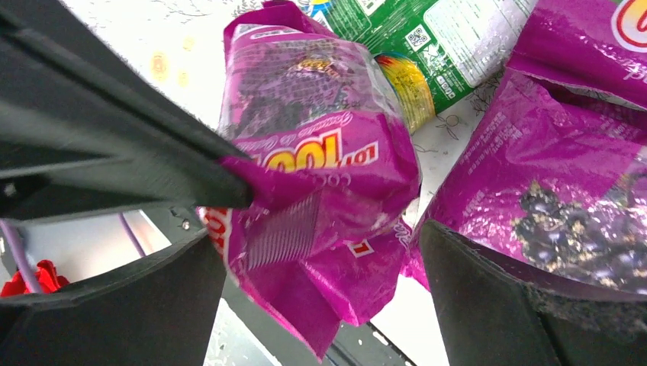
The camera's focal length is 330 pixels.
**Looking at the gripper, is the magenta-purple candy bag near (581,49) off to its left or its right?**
right

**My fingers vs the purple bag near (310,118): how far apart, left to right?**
0.005 m left

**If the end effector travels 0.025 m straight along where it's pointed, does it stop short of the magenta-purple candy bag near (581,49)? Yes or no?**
yes

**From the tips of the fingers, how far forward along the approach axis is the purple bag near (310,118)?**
0.015 m

